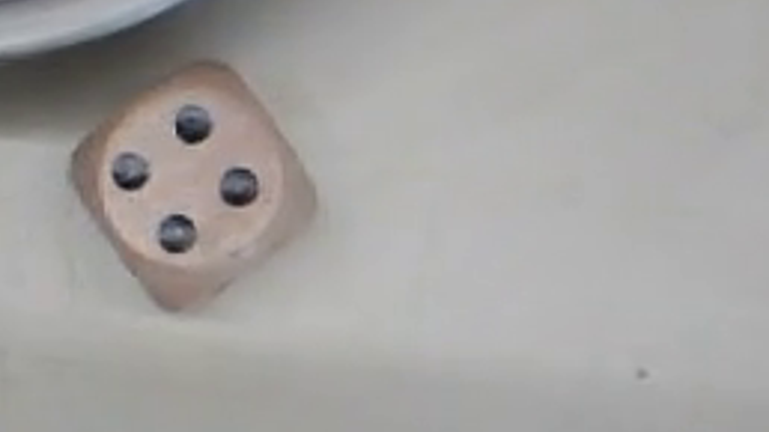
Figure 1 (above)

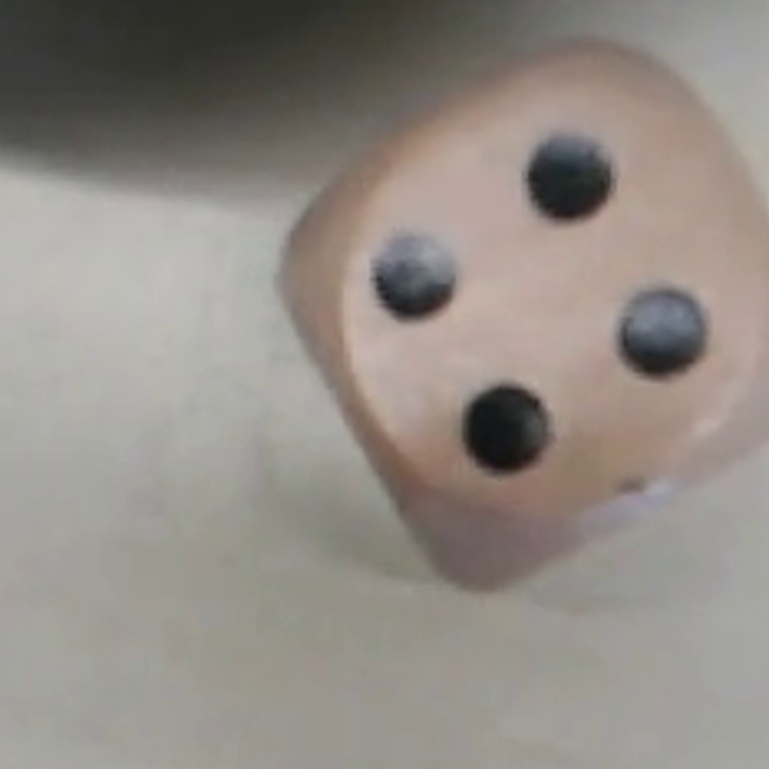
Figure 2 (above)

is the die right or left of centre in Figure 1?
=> left
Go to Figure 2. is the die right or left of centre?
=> right
